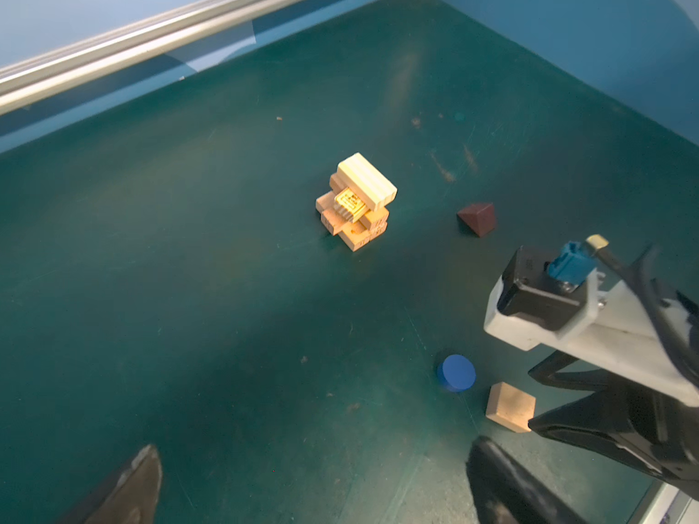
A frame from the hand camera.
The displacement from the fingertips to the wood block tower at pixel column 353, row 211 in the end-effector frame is forty-six millimetres to the right, four millimetres up and two hundred forty-three millimetres forward.
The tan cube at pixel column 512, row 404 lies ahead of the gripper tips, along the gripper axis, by one hundred thirty-two millimetres.
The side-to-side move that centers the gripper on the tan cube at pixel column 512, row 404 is one hundred seventy-eight millimetres to the right.
